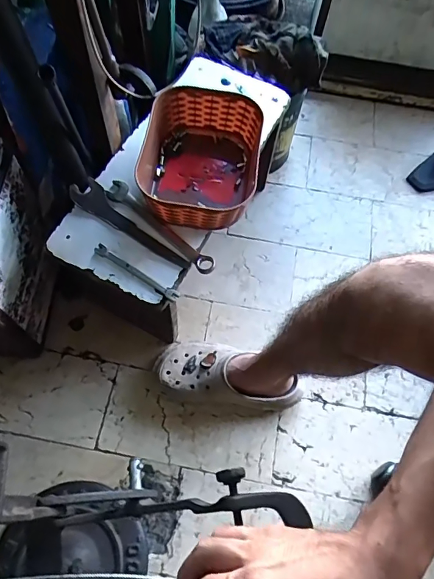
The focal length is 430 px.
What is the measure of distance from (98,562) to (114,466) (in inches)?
5.33

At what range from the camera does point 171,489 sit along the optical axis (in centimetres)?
69.7

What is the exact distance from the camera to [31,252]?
0.686 m

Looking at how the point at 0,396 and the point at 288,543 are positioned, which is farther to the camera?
the point at 0,396

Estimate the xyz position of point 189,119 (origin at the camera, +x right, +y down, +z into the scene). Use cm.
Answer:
(-4.3, -26.7, 67.3)

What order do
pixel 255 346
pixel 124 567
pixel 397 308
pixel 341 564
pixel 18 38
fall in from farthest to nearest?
pixel 255 346 > pixel 124 567 > pixel 18 38 > pixel 397 308 > pixel 341 564

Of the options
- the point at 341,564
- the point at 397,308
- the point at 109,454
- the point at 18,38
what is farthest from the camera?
the point at 109,454

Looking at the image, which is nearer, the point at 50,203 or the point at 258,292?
the point at 50,203

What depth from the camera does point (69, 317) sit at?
79.6cm

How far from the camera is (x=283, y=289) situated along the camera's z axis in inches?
33.56

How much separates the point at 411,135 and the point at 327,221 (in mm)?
337

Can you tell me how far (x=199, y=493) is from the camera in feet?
2.296

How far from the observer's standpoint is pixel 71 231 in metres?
0.606

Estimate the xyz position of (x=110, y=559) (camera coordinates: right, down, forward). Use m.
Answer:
(-0.156, 0.397, 0.627)

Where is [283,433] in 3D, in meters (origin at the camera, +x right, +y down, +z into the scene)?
(0.114, 0.248, 0.742)

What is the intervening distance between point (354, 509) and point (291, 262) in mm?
455

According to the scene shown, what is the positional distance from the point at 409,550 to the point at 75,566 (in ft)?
1.601

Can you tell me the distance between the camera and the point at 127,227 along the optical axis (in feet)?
2.013

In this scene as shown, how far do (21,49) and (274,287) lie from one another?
57.1cm

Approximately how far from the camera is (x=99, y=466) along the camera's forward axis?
70.4cm

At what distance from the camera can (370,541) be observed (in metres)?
0.262

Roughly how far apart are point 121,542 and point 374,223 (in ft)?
2.516
